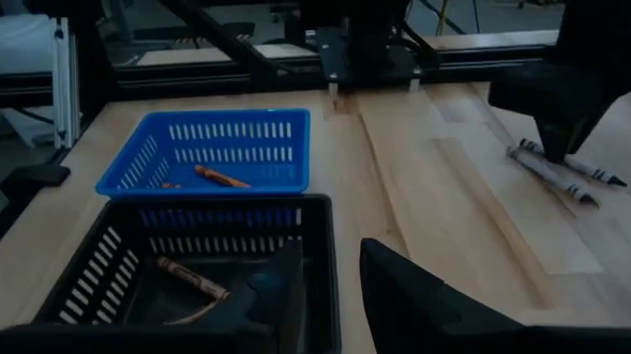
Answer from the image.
1. lateral delta fingertips to the black basket at <221, 234>
Measure in inches.
left 2.6 in
2. In the direction the gripper is pointing, how far off is the black basket at <221, 234> in inches?
around 5.1 in
3. How far am I from the grey crayon at <535, 165>, measured at the fingertips in inches?
around 12.2 in
